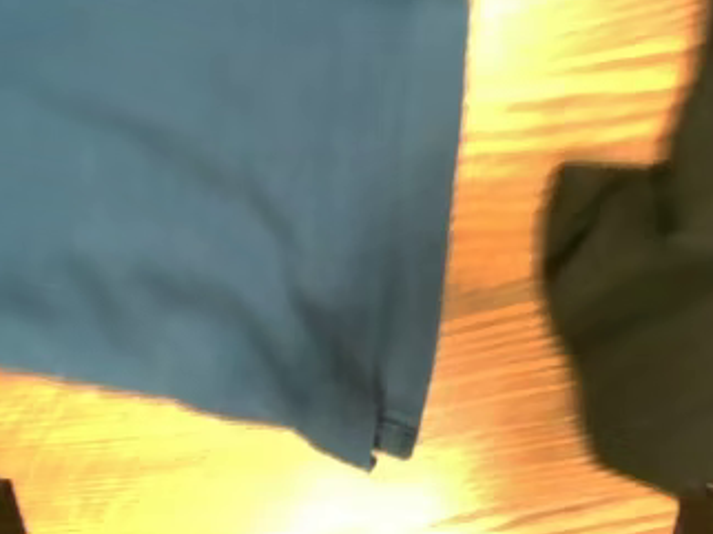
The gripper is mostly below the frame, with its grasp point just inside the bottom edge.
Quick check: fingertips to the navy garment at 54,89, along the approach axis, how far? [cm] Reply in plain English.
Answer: To be level with the navy garment at 54,89, the gripper must still advance 19.8 centimetres.
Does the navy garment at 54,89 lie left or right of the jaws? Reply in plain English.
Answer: The side of the gripper that the navy garment at 54,89 is on is the left.
